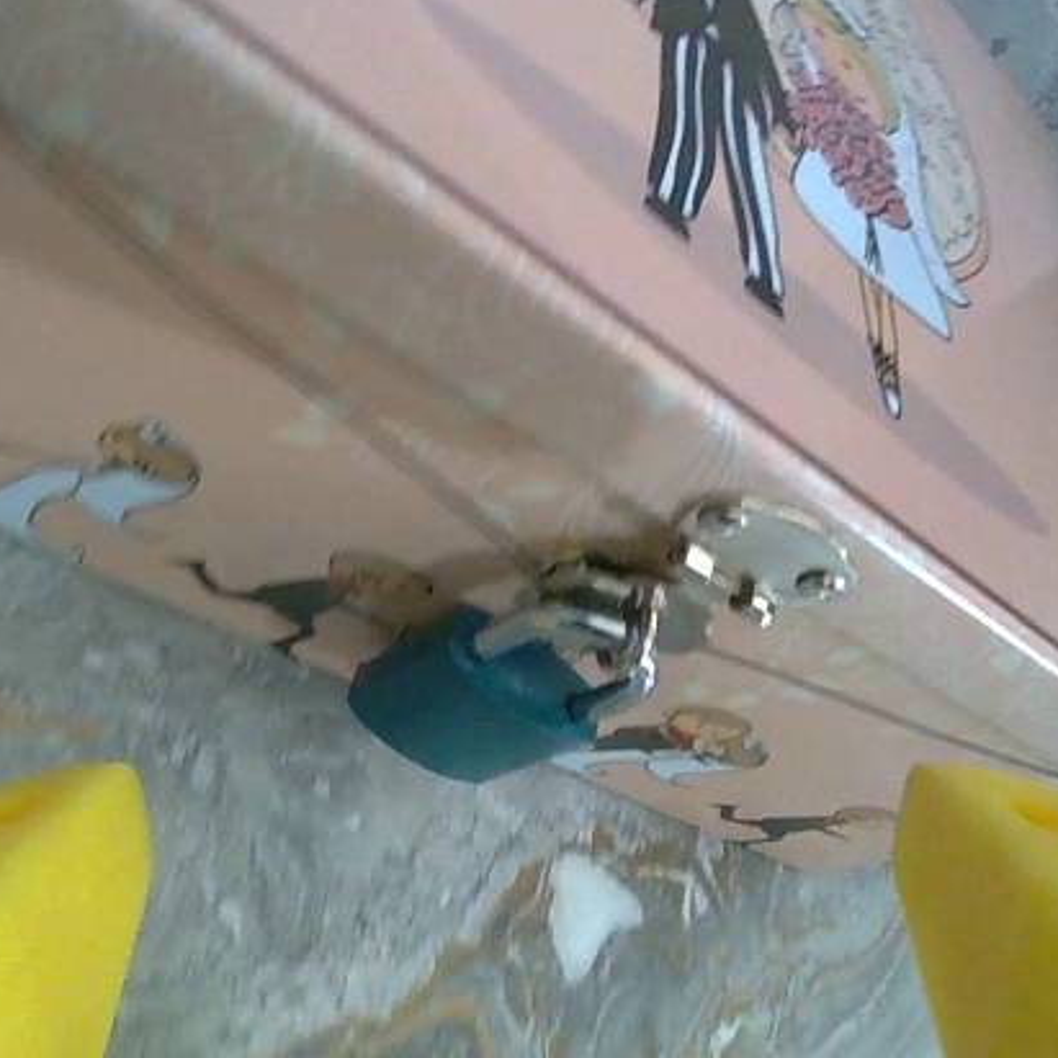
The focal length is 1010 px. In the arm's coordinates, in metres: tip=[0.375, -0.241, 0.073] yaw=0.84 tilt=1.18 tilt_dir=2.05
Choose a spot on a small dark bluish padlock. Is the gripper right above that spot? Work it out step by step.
Small dark bluish padlock: pixel (480, 696)
Spot straight below the gripper: (232, 904)
Gap right in the picture ≈ 0.010 m
Gap up in the picture ≈ 0.020 m
Picture right, in the arm's axes = (cos(yaw), sin(yaw)) = (cos(0.84), sin(0.84)) = (0.667, 0.745)
Picture up, in the arm's axes = (-sin(yaw), cos(yaw)) = (-0.745, 0.667)
Move = gap right · picture right + gap up · picture up = 0.010 · (0.667, 0.745) + 0.020 · (-0.745, 0.667) = (-0.008, 0.021) m
New position = tip + move = (0.375, -0.241) + (-0.008, 0.021) = (0.367, -0.220) m
Length of the move = √((-0.008)² + 0.021²) = 0.022 m
Lined up (within 0.02 m)? 0.022 ≥ 0.02, so no
